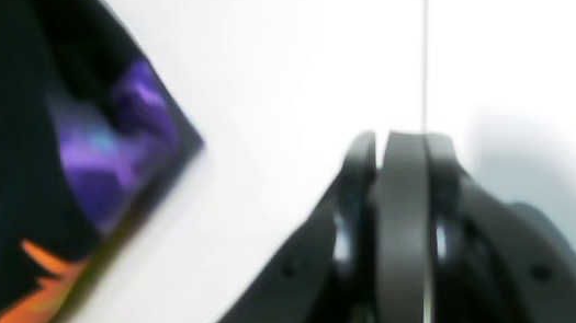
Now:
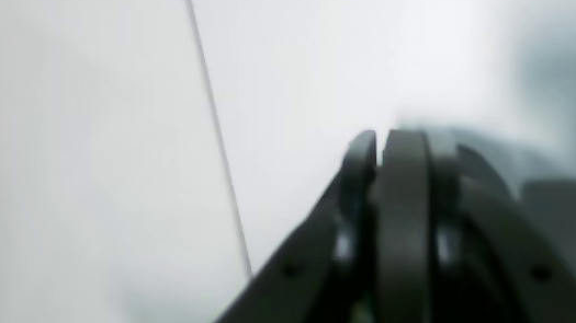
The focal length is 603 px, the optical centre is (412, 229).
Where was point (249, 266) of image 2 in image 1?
out of view
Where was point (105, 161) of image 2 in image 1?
hidden
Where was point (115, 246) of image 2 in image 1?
hidden
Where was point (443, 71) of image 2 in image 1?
out of view
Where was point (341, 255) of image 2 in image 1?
on the gripper
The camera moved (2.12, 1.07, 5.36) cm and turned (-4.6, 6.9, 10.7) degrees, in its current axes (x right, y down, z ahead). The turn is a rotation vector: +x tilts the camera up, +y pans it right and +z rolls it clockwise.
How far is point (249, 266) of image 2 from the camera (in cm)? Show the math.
Same point in image 1: out of view, so can't triangulate
Depth ≈ 14.5 cm
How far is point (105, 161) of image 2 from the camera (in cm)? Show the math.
Same point in image 1: hidden, so can't triangulate
Depth ≈ 14.6 cm
